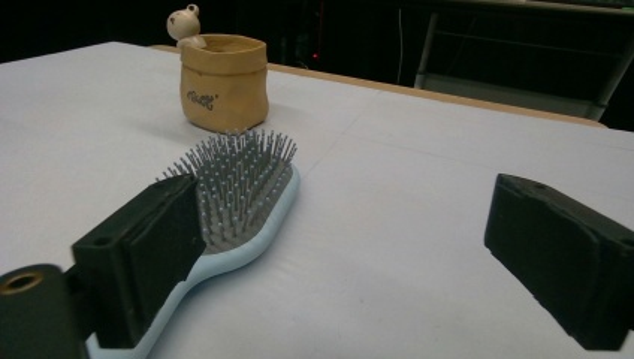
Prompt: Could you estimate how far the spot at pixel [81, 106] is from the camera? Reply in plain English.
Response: The depth of the spot at pixel [81, 106] is 0.348 m.

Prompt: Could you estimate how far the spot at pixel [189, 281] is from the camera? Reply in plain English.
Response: The depth of the spot at pixel [189, 281] is 0.155 m.

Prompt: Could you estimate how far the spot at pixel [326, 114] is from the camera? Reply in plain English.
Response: The depth of the spot at pixel [326, 114] is 0.360 m.

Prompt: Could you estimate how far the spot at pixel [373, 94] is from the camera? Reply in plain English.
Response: The depth of the spot at pixel [373, 94] is 0.420 m.

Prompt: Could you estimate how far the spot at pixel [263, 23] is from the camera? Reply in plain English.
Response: The depth of the spot at pixel [263, 23] is 1.706 m.

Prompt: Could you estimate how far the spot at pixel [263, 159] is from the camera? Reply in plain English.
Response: The depth of the spot at pixel [263, 159] is 0.220 m.

